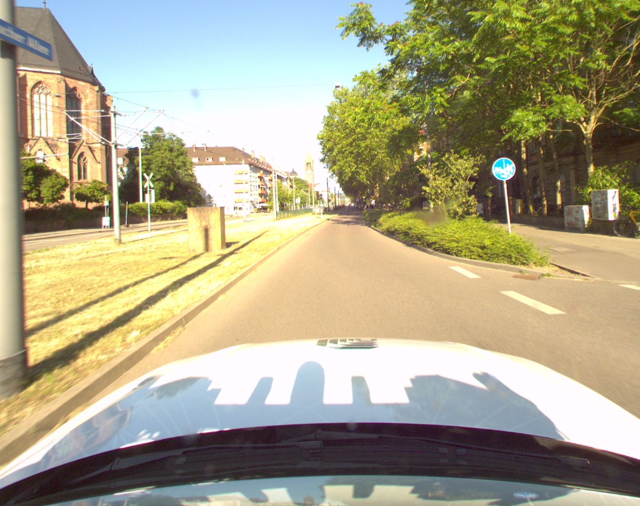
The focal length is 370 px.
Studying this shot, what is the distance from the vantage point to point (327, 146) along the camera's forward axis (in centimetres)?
4352

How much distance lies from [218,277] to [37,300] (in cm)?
319

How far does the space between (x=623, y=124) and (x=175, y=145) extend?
69066 mm

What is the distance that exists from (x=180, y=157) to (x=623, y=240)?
71994mm

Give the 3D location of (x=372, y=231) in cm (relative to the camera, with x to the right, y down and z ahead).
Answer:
(335, -138, 2318)

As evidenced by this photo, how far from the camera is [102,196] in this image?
148ft

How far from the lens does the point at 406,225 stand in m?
14.6

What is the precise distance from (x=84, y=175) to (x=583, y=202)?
58681 mm

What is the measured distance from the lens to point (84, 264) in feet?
43.4

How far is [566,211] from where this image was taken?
578 inches

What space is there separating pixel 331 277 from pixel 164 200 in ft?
232

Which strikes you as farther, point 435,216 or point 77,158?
point 77,158

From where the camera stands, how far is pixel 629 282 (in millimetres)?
6673

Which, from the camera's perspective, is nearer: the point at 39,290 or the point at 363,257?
the point at 39,290

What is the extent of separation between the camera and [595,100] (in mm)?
12825

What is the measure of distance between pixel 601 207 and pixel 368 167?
3345cm

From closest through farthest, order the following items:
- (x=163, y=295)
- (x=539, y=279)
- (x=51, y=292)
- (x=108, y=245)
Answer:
(x=163, y=295), (x=539, y=279), (x=51, y=292), (x=108, y=245)

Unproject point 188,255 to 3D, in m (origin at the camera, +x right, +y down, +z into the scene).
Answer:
(-4.70, 0.01, 13.74)

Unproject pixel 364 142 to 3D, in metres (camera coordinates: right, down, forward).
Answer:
(4.84, -11.90, 39.14)

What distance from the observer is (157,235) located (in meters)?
28.8

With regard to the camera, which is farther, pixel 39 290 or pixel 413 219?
pixel 413 219

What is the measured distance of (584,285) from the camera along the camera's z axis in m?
6.57

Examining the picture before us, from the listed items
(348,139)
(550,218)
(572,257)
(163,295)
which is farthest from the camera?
(348,139)
